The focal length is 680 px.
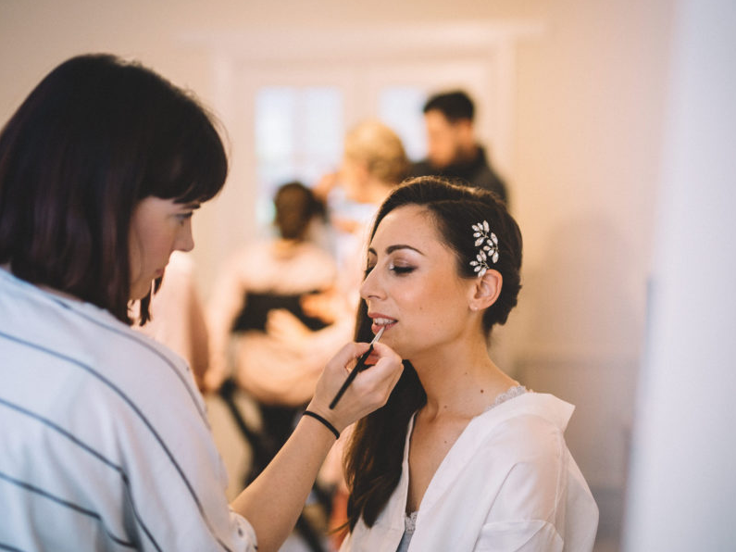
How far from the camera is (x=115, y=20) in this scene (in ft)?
12.4

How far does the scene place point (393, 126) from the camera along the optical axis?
3.82 meters

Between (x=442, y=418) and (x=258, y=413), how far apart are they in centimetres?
180

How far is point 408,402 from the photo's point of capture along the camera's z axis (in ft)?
4.65

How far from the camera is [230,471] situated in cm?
389

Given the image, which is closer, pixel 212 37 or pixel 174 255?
pixel 174 255

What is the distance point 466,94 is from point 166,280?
1.62 metres

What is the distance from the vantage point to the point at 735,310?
59 cm

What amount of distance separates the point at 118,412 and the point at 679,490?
1.85 feet

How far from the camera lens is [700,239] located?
1.98 feet

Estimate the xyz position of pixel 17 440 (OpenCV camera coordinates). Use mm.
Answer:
(-370, 174, 717)

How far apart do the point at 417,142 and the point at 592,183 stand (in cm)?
134

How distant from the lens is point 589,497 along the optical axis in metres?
1.12

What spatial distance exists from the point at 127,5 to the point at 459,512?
3.59 meters

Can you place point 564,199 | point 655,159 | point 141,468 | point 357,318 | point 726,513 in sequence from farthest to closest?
point 564,199
point 655,159
point 357,318
point 141,468
point 726,513

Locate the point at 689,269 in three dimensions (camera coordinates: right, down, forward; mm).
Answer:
(289, -5, 605)

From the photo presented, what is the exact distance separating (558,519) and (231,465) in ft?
10.0

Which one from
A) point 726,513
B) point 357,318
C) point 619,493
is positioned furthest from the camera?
point 619,493

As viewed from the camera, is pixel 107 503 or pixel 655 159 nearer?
pixel 107 503

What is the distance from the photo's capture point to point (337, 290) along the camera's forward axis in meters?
2.85

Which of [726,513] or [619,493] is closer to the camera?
[726,513]

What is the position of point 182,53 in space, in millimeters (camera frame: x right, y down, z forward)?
(-1022, -1228, 3783)

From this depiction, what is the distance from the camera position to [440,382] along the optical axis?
1.33m
